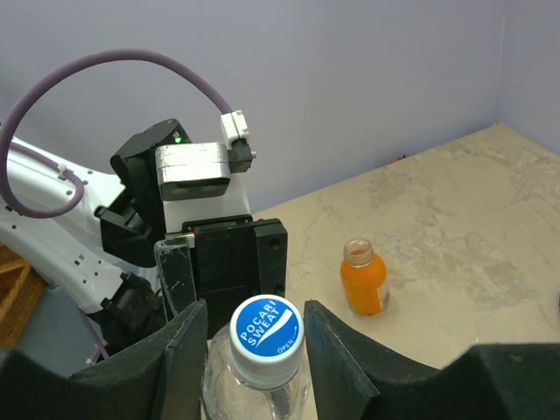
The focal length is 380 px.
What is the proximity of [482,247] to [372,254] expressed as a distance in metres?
0.209

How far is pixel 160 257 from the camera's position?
0.233 metres

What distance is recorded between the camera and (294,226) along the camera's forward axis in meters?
0.762

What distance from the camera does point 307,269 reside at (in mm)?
670

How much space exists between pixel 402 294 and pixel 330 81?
1.351ft

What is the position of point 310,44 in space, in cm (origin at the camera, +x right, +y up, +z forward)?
(5.3, 29.7, 68.5)

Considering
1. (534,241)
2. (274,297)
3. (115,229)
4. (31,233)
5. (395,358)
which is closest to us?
(395,358)

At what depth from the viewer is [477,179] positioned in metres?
0.716

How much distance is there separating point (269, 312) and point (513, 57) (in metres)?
0.814

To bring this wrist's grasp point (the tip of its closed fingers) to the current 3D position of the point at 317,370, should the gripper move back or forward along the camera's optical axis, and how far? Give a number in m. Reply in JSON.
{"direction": "back", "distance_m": 0.035}

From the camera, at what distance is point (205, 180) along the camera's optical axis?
0.220 metres

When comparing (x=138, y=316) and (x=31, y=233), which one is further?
(x=138, y=316)

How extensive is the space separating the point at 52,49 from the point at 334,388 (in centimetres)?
71.6

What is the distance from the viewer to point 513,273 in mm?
551

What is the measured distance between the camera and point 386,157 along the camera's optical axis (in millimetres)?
851

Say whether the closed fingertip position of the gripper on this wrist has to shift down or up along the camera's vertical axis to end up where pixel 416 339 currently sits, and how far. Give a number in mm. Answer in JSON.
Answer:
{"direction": "down", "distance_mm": 137}

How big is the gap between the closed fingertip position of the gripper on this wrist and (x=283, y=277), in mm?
118

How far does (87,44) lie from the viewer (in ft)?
2.005

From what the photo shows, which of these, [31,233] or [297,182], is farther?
[297,182]

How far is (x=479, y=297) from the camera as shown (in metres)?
0.538

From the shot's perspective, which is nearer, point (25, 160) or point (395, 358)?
point (395, 358)

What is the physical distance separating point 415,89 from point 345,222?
30.6 cm

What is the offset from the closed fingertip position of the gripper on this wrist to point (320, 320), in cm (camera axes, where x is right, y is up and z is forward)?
(2.1, 0.5, -3.4)

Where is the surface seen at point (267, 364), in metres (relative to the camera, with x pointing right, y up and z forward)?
(-0.005, -0.055, 0.135)

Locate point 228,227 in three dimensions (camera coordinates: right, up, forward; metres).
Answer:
(-0.035, -0.012, 0.253)

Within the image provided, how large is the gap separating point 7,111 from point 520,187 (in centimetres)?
90.6

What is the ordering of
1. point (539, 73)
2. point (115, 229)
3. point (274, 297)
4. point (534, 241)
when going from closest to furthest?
1. point (274, 297)
2. point (115, 229)
3. point (534, 241)
4. point (539, 73)
